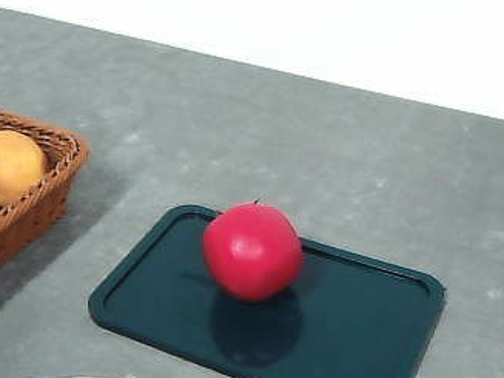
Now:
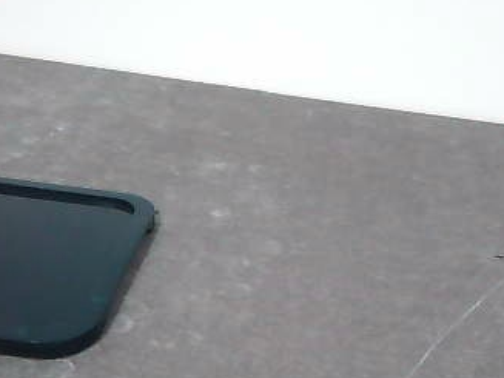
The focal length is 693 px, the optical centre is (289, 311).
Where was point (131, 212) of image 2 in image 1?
[427, 294]
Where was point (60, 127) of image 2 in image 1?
[380, 183]
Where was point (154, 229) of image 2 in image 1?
[442, 307]
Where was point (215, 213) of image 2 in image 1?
[490, 294]
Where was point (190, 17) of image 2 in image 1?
[500, 65]
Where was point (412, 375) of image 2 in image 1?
out of view
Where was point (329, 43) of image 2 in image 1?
out of view
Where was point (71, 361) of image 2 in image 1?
out of view
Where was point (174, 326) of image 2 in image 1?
out of view
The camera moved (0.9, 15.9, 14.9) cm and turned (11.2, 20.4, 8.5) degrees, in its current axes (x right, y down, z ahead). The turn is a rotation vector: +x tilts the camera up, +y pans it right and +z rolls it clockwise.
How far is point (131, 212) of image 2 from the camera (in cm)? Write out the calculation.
In image 1: (427, 294)
Lens distortion: small
Without the rotation = (427, 294) rotated by (-11.2, -20.4, -8.5) degrees = (184, 429)
Disparity in y = 429 − 212 = 217 px
Pixels from centre = 429 − 311 = 118 px
Depth = (focal length × move down − pixels from centre × move ahead) ÷ disparity = (693 × 15.9 − 118 × 14.9) ÷ 217 = (11018.7 − 1758.2) ÷ 217 = 9260.5 ÷ 217 = 42.7 cm
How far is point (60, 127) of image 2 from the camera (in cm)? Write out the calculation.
In image 1: (380, 183)
Lens distortion: small
Without the rotation = (380, 183) rotated by (-11.2, -20.4, -8.5) degrees = (121, 326)
Disparity in y = 326 − 127 = 199 px
Pixels from centre = 326 − 311 = 15 px
Depth = (focal length × move down − pixels from centre × move ahead) ÷ disparity = (693 × 15.9 − 15 × 14.9) ÷ 199 = (11018.7 − 223.5) ÷ 199 = 10795.2 ÷ 199 = 54.2 cm
